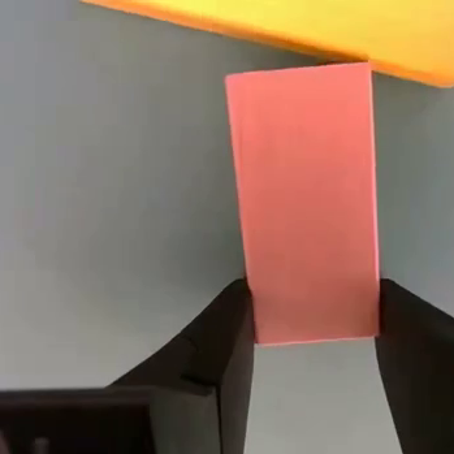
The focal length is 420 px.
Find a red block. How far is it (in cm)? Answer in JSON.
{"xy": [301, 108], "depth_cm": 8.5}
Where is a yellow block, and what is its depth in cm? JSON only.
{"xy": [416, 37], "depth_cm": 8.3}
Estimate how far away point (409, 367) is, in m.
0.082
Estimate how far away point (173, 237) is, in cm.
10.7
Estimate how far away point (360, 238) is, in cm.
9.1
